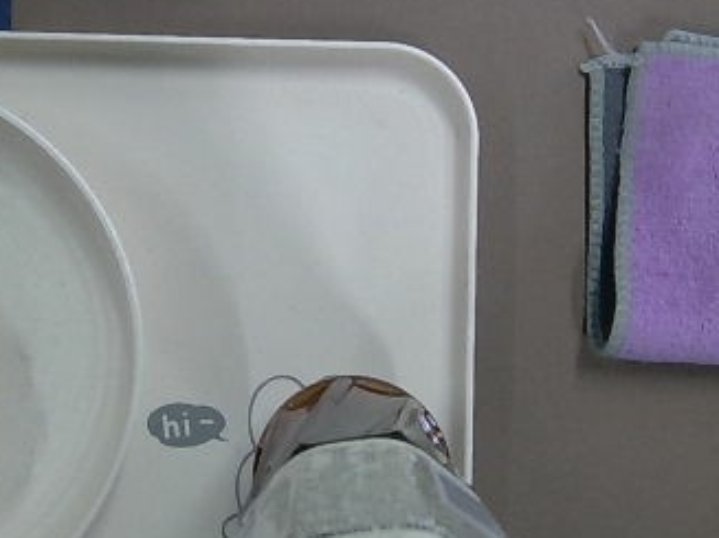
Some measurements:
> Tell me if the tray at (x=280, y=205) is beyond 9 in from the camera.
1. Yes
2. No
1. Yes
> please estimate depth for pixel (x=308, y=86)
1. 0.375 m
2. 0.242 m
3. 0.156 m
1. 0.375 m
